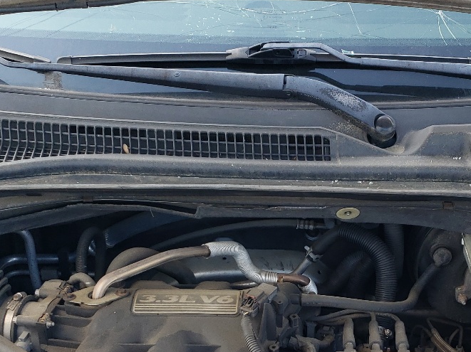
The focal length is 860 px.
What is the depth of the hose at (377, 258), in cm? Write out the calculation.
Opposite edges: (318, 238), (395, 295)
Physical size ~ 13.7 cm
Size in pixels = sqrt((395 - 318)**2 + (295 - 238)**2) = 96 px
Distance = focal length * physical size / size in pixels = 860 * 13.7 / 96 = 122.7 cm
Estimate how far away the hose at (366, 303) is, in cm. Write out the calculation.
Opposite edges: (301, 304), (450, 254)
Physical size ~ 22.8 cm
Size in pixels = sqrt((450 - 301)**2 + (304 - 254)**2) = 157 px
Distance = focal length * physical size / size in pixels = 860 * 22.8 / 157 = 124.9 cm
